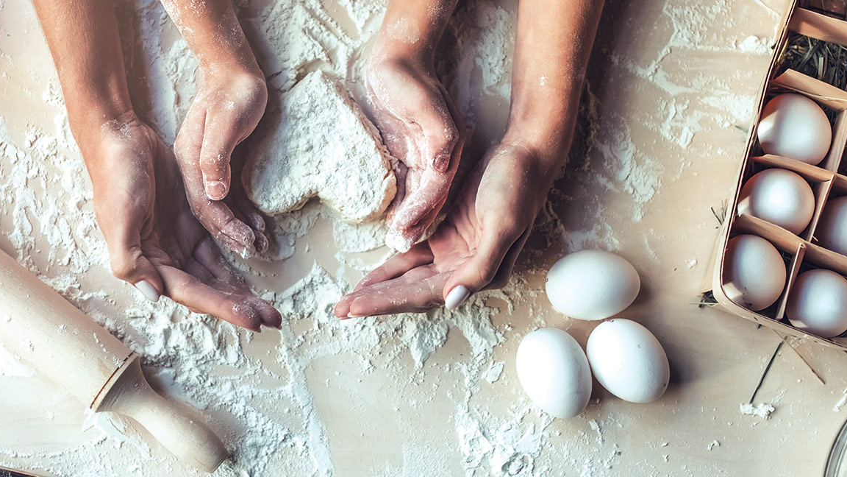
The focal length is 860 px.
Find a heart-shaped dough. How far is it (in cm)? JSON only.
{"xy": [320, 154], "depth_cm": 50.2}
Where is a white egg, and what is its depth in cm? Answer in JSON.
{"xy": [592, 285], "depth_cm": 50.3}
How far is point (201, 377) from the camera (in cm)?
53.2
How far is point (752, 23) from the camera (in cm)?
56.4
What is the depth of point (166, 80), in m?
0.551
